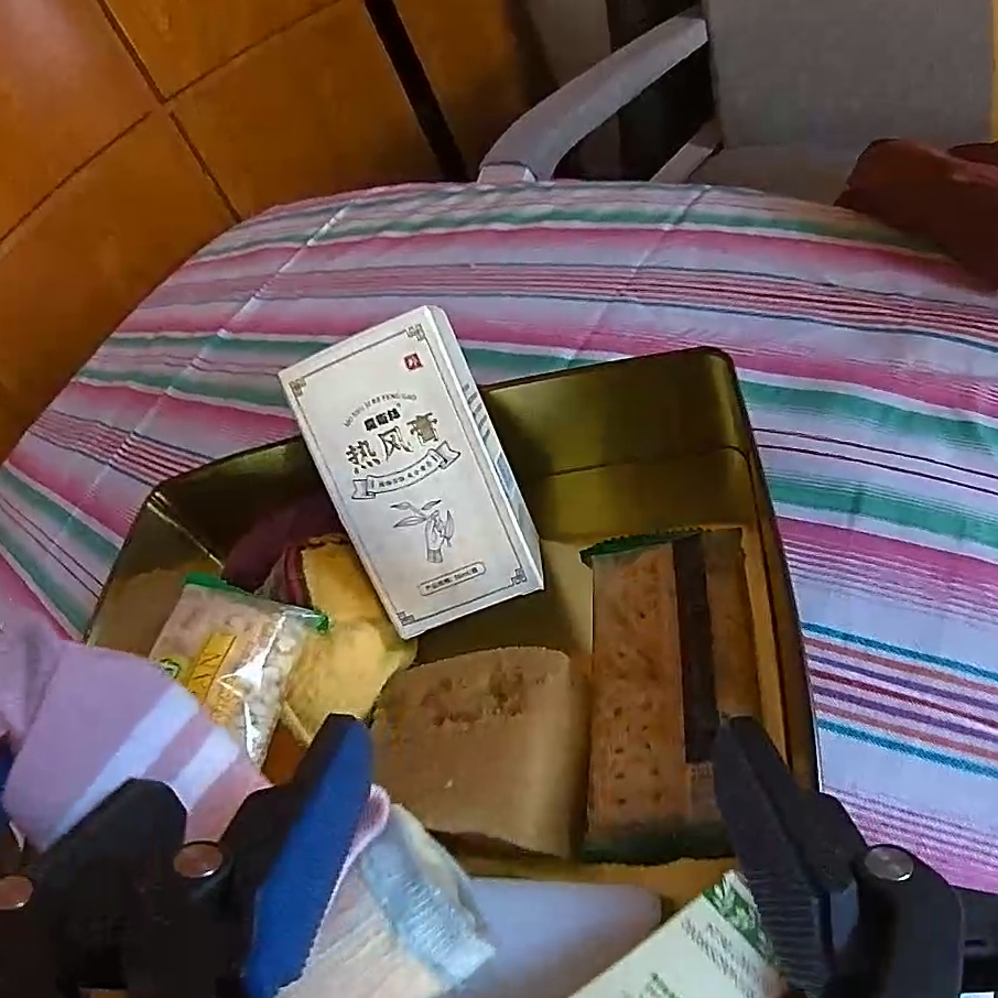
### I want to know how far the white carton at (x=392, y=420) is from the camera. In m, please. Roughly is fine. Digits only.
0.20

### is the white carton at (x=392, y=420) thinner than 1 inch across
no

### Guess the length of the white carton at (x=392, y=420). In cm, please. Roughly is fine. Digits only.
9

